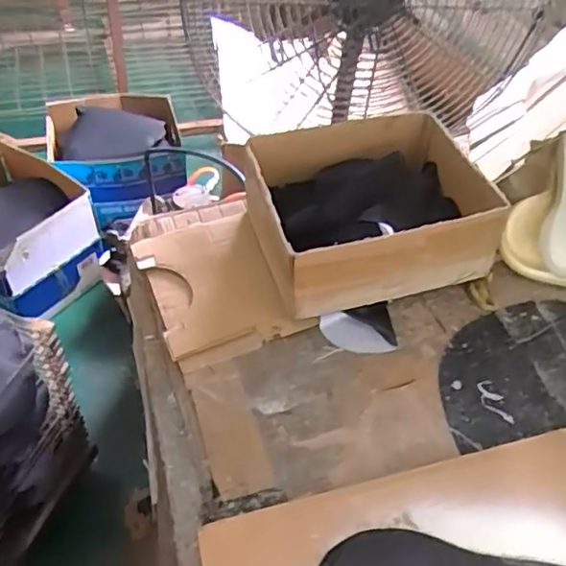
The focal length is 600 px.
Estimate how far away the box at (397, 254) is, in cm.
91.2
